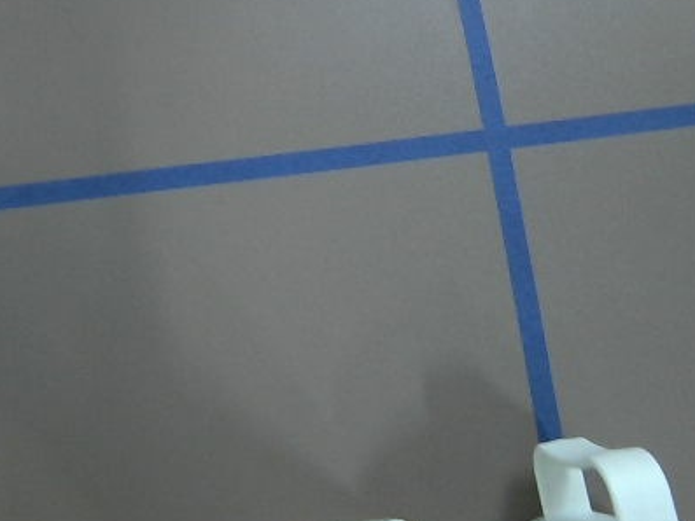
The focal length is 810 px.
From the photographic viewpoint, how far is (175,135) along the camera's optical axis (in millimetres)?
342

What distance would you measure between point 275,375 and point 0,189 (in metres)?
0.139

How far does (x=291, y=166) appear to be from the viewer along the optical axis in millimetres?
346

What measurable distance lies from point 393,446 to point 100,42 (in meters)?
0.211

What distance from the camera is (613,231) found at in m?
0.356

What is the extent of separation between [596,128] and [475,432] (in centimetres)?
14.1

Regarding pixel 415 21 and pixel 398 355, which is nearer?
pixel 398 355

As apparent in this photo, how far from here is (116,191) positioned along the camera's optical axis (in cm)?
33.6

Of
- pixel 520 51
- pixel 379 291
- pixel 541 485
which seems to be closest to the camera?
pixel 541 485

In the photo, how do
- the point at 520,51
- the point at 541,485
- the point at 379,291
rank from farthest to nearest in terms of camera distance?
the point at 520,51, the point at 379,291, the point at 541,485

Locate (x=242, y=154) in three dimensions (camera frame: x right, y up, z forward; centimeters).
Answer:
(-4.5, 4.5, 34.4)

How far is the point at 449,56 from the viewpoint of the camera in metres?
0.360

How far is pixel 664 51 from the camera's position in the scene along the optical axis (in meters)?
0.371

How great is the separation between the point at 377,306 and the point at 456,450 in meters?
0.065

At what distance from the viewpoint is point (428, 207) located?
0.349 m

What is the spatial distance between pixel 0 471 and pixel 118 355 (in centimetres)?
6.4

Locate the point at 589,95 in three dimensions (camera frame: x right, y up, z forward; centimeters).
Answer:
(10.5, 7.2, 36.4)

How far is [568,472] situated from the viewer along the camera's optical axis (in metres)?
0.317

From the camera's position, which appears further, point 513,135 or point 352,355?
point 513,135

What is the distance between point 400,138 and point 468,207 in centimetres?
4.1

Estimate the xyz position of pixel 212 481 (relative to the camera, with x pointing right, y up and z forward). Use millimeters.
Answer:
(-54, -88, 323)

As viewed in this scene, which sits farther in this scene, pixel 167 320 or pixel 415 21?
pixel 415 21

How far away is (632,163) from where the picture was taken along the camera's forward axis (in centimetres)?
36.2
